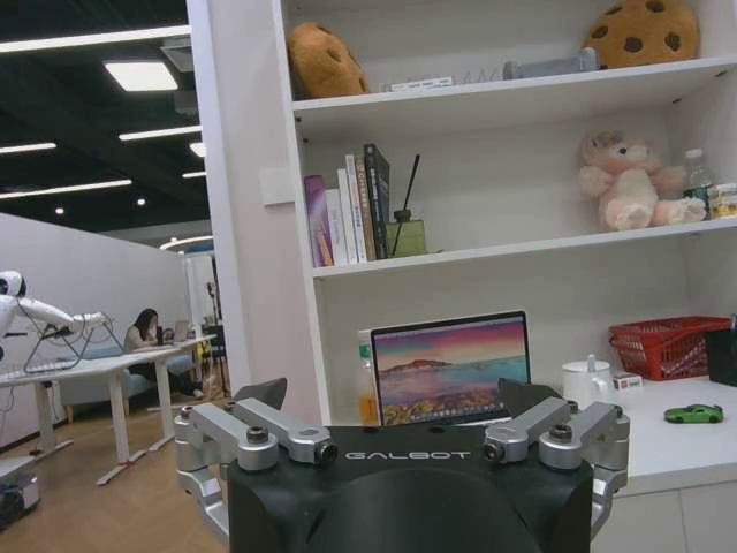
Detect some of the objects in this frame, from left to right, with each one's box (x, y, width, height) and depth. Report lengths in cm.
- laptop: [173, 320, 17, 23], 555.1 cm
- brown cookie pillow: [288, 22, 82, 76], 92.9 cm
- book: [304, 175, 30, 92], 98.5 cm
- book: [325, 189, 23, 77], 98.4 cm
- book: [337, 168, 21, 96], 97.9 cm
- book: [345, 154, 22, 109], 98.2 cm
- book: [355, 156, 22, 104], 98.3 cm
- clear water bottle: [357, 342, 22, 84], 94.9 cm
- laptop: [360, 311, 170, 114], 85.9 cm
- book: [364, 144, 26, 115], 98.8 cm
- green reed diffuser: [386, 153, 41, 105], 105.0 cm
- white mug: [563, 355, 51, 55], 81.9 cm
- pink plush toy: [579, 131, 127, 99], 107.7 cm
- brown cookie pillow: [584, 0, 116, 69], 107.6 cm
- red plastic basket: [610, 317, 120, 63], 101.0 cm
- green toy car: [664, 404, 60, 20], 75.2 cm
- clear water bottle: [684, 149, 31, 70], 106.4 cm

